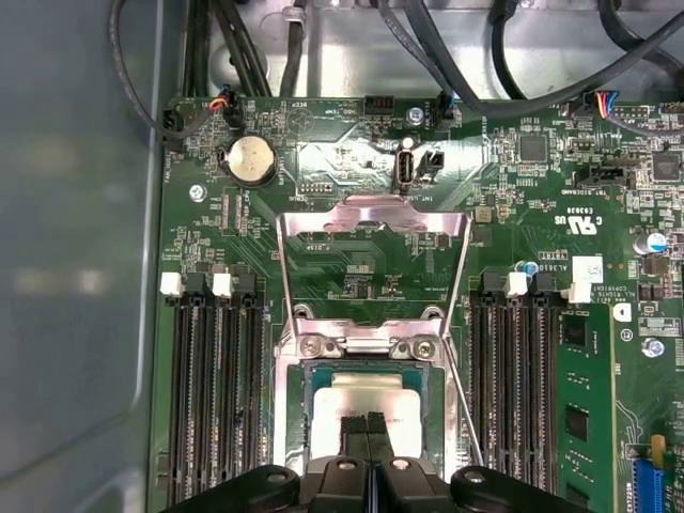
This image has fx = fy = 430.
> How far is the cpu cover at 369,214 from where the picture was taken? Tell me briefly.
About 177 mm from the camera.
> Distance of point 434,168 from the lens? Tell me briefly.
It's roughly 178 mm from the lens.
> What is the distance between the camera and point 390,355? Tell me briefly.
It's 173 mm away.
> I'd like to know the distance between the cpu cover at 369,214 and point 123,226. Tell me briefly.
About 96 mm.
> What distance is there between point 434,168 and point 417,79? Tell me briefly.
Roughly 54 mm in a straight line.
